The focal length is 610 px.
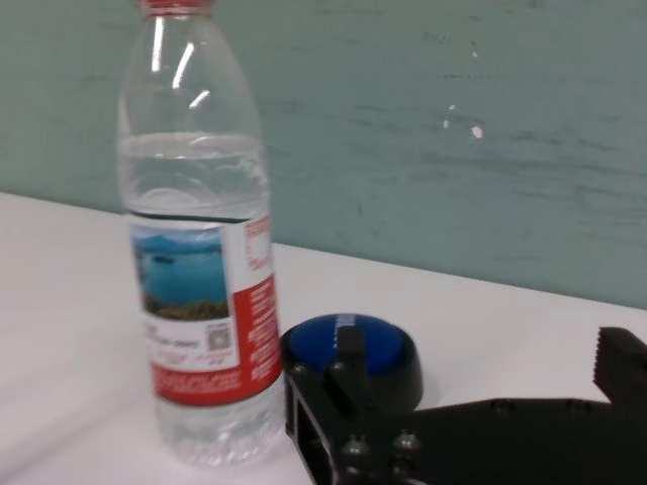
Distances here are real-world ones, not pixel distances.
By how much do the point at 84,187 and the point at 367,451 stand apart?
0.732 meters

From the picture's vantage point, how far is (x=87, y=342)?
0.420 meters

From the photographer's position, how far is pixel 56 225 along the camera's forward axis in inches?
27.51

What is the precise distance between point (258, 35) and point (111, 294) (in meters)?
0.266

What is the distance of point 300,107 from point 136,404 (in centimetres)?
32.0

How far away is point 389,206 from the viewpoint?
546 mm

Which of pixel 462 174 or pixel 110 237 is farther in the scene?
pixel 110 237

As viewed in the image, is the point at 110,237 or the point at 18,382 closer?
the point at 18,382

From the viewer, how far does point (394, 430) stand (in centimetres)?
11.3

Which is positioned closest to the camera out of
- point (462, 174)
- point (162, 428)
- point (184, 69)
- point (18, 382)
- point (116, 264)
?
point (184, 69)

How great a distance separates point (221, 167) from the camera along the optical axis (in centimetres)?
24.8

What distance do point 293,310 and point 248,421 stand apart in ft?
0.593

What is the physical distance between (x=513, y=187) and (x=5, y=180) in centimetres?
69.0

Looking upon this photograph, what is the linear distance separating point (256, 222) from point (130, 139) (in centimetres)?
6.1

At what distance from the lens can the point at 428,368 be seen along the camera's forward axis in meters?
0.381

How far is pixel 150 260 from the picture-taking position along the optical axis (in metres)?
0.256

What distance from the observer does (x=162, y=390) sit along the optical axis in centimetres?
27.7

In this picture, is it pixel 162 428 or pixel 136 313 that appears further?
pixel 136 313

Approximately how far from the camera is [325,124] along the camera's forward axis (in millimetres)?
556

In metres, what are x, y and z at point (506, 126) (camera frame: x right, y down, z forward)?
(0.134, -0.096, 0.474)

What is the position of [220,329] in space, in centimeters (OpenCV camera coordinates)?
(-4.8, 3.4, 26.5)

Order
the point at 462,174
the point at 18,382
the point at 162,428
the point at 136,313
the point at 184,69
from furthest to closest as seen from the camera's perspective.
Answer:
the point at 462,174 > the point at 136,313 > the point at 18,382 > the point at 162,428 > the point at 184,69

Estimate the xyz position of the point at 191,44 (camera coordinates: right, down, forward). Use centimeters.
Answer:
(-5.6, -8.2, 24.5)
